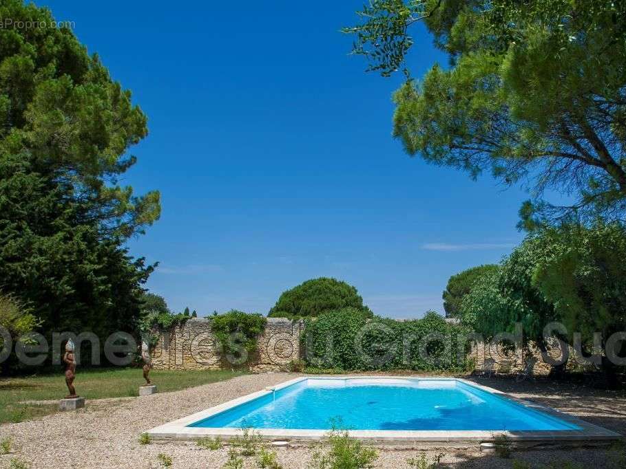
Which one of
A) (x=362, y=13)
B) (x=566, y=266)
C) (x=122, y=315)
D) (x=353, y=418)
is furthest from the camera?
(x=122, y=315)

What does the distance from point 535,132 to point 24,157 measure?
1710 centimetres

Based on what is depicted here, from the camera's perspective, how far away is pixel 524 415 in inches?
394

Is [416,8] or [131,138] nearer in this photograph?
[416,8]

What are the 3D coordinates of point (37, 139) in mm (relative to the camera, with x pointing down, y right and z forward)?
(-3197, -9307, 18099)

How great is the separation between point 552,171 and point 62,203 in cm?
1722

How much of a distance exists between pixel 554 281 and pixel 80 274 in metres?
15.5

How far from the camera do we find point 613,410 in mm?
9968

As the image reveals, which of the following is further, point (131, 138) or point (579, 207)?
point (131, 138)

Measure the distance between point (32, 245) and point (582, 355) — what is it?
55.5ft

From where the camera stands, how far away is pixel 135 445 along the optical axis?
660cm

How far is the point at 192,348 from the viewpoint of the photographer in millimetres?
20659

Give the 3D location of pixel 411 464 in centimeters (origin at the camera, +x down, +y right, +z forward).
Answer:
(235, 100, 549)

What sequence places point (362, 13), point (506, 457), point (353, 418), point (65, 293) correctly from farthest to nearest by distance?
point (65, 293), point (353, 418), point (506, 457), point (362, 13)

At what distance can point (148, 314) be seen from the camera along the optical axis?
21749 mm

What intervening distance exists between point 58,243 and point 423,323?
12810mm

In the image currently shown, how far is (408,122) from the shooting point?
8030mm

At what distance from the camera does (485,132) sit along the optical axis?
7.41 metres

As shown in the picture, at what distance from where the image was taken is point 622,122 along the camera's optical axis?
6049 millimetres

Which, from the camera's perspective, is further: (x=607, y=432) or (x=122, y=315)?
(x=122, y=315)

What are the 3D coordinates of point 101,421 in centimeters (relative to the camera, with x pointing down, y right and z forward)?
(294, -333, 844)

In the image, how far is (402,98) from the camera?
27.8 feet

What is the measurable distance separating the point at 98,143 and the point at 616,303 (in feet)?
57.0
